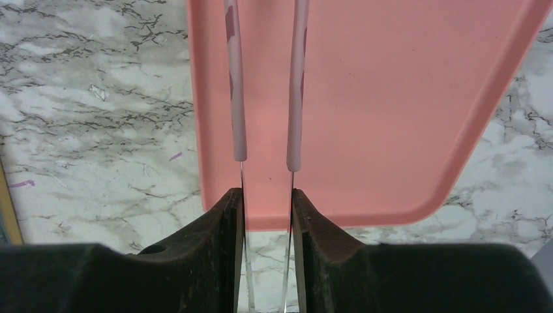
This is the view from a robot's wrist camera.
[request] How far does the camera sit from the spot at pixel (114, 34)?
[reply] 17 centimeters
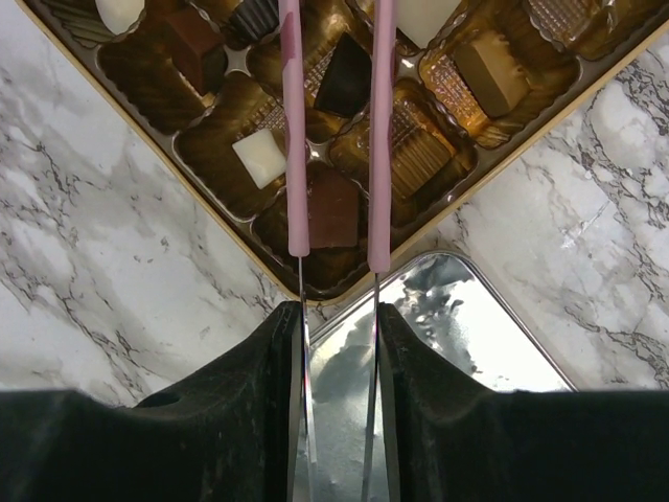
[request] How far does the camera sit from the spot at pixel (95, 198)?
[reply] 25 centimeters
